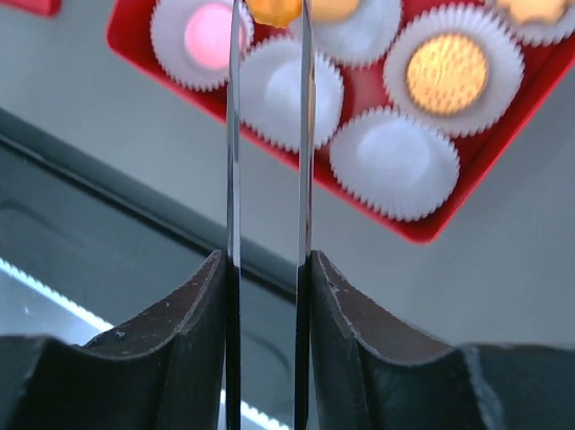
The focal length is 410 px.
Query: For a two-finger grasp, how wide is the orange cookie at 445,72? [metres] Digits only.
Result: 0.05
Query: Quick one: depth of the orange cookie at 445,72? [metres] Digits only.
Result: 0.26
